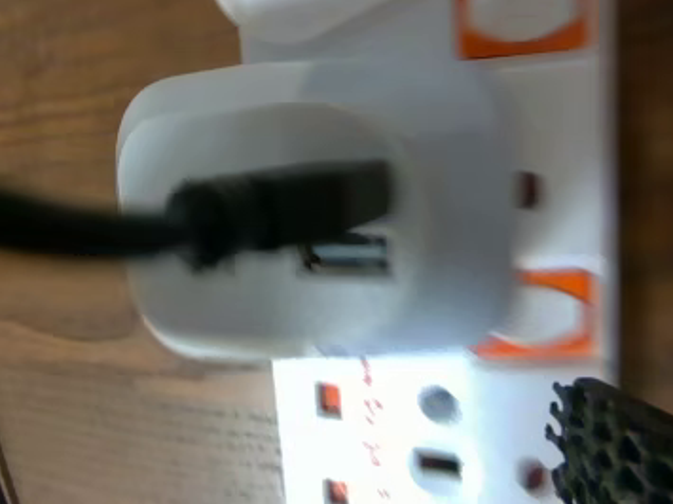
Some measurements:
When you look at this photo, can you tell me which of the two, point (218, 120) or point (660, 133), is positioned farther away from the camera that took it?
point (660, 133)

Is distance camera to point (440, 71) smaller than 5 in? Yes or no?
Yes.

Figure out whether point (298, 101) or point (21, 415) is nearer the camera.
point (298, 101)

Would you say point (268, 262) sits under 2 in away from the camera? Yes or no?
No.

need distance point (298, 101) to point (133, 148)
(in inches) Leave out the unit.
1.2

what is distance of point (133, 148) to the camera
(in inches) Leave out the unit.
3.9

